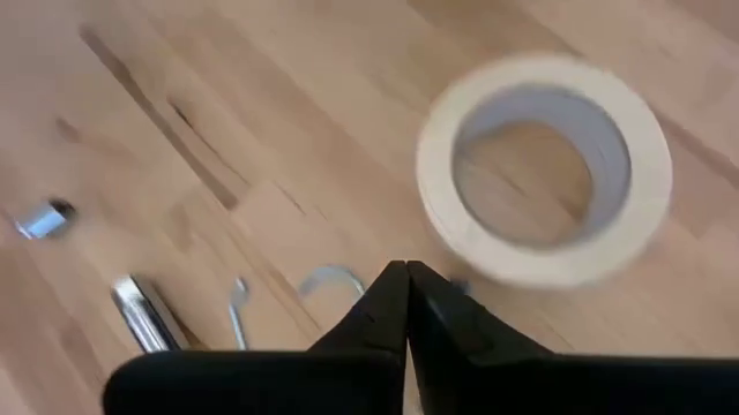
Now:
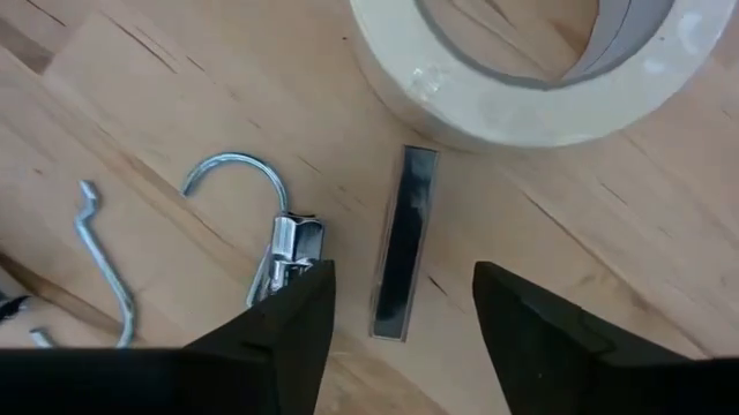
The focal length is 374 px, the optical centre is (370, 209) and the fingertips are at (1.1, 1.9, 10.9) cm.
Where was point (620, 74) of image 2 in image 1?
[597, 239]
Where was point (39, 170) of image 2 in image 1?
[216, 271]
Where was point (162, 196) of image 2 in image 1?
[286, 296]
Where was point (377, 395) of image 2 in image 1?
out of view
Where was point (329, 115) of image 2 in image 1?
[399, 249]
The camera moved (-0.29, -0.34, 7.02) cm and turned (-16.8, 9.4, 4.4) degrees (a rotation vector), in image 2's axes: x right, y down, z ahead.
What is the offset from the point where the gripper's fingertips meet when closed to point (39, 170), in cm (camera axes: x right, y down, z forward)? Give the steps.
Same point in image 1: (216, 271)
Lens distortion: small
Corrected for the turn = (216, 271) rotated by (16.8, -9.4, -4.4) degrees = (142, 176)
Parallax in x = 142 - 39 = 103 px
Pixels from centre = 142 - 370 = -228 px
Depth = (focal length · move right - pixels from centre · move ahead) / parallax = (374 · (-0.29) - (-228) · 7.02) / 103 = (-108.46 - (-1600.56)) / 103 = 1492.1 / 103 = 14.5 cm
Right of the camera ≈ -13.0 cm
Down from the camera ≈ -1.6 cm
From the fingertips = (right, down, depth) - fingertips = (-13.0, -1.6, 14.5) - (1.1, 1.9, 10.9) = (-14.1, -3.5, 3.6) cm
Would closing now pinch that exact spot? no
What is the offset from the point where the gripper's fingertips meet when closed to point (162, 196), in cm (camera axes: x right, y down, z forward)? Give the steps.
Same point in image 1: (286, 296)
Lens distortion: small
Corrected for the turn = (286, 296) rotated by (16.8, -9.4, -4.4) degrees = (224, 195)
Parallax in x = 224 - 162 = 62 px
Pixels from centre = 224 - 370 = -146 px
Depth = (focal length · move right - pixels from centre · move ahead) / parallax = (374 · (-0.29) - (-146) · 7.02) / 62 = (-108.46 - (-1024.92)) / 62 = 916.46 / 62 = 14.8 cm
Right of the camera = (x - centre x) · depth / focal length = (162 - 370) · 14.8 / 374 = -8.2 cm
Down from the camera = (y - centre y) · depth / focal length = (196 - 209) · 14.8 / 374 = -0.5 cm
From the fingertips = (right, down, depth) - fingertips = (-8.2, -0.5, 14.8) - (1.1, 1.9, 10.9) = (-9.3, -2.4, 3.9) cm
Would closing now pinch that exact spot? no
